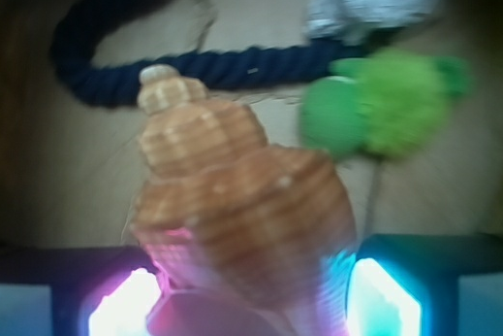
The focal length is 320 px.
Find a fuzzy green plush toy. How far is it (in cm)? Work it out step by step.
Position in the image: (383, 103)
Edges: (382, 50), (387, 155)
Apparent size = sqrt((387 - 382)^2 + (155 - 50)^2) = 105 px
Actual size ≈ 4.3 cm
Depth = focal length * actual size / apparent size = 320 * 4.3 / 105 = 13.1 cm
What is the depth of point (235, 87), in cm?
15.9
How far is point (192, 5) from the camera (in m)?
0.163
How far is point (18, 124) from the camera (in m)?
0.162
